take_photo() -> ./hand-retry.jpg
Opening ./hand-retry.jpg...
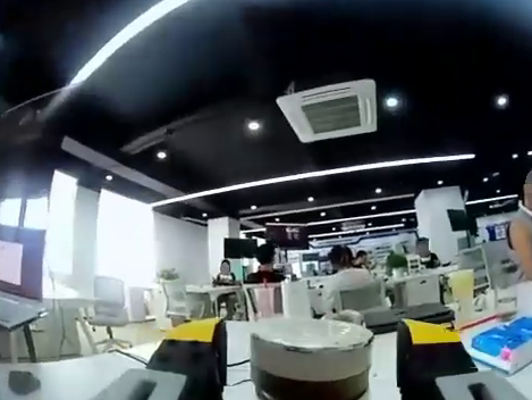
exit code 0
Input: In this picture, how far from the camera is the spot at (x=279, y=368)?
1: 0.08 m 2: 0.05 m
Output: 1
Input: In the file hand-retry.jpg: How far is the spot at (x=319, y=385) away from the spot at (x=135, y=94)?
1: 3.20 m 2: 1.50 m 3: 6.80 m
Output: 1
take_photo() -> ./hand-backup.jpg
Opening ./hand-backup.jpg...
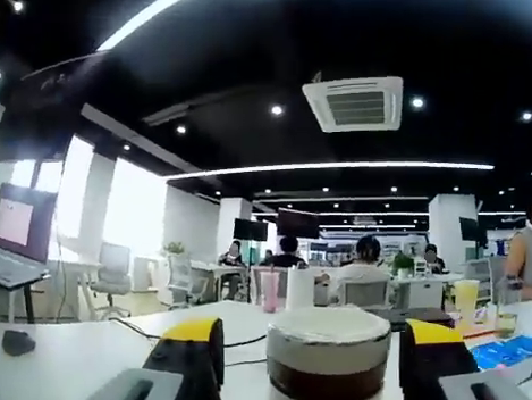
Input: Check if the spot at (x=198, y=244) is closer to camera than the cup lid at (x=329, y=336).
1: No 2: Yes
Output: 1
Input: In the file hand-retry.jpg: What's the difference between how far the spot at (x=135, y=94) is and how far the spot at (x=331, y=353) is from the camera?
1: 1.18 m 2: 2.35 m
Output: 2
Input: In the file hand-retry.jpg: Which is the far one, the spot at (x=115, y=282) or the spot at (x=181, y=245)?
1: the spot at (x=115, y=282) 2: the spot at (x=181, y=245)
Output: 2
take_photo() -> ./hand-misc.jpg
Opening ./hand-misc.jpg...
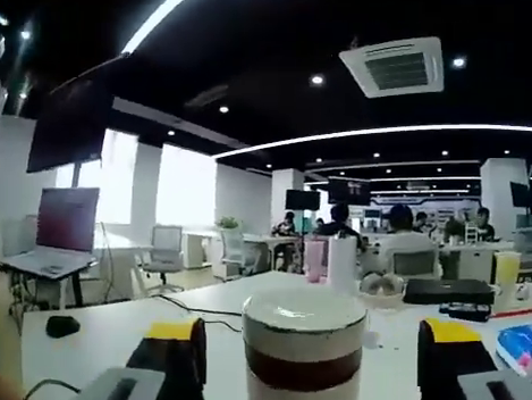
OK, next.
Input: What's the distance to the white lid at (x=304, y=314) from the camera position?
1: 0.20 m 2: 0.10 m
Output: 2
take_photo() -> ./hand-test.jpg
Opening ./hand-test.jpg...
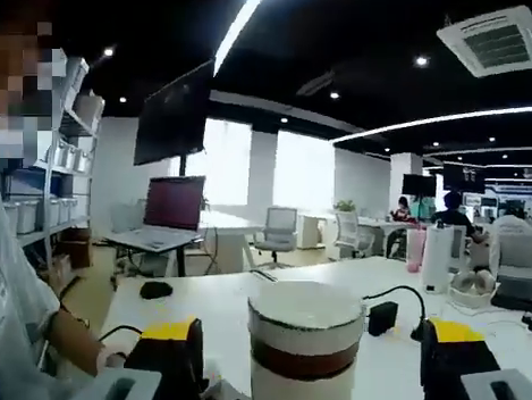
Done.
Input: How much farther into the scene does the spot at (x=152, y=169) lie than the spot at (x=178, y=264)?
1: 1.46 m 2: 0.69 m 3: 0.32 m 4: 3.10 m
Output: 4
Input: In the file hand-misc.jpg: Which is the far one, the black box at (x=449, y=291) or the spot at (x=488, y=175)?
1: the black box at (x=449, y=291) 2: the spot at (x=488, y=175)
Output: 2
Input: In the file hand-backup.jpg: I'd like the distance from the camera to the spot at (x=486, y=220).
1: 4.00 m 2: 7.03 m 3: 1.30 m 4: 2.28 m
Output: 1
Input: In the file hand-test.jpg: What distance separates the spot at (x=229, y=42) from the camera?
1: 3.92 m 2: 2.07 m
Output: 2
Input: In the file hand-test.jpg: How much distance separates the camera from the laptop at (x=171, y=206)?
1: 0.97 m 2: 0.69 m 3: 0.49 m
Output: 1
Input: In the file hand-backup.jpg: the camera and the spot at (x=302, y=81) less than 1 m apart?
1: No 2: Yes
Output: 1
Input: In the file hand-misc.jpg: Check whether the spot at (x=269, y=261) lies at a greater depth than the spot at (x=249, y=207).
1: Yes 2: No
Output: 2
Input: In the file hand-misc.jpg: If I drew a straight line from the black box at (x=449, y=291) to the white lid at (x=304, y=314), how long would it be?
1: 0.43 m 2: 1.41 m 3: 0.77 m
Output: 3
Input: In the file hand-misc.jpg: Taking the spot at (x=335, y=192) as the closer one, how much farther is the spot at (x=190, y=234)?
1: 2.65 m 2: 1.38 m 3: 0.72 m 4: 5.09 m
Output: 2
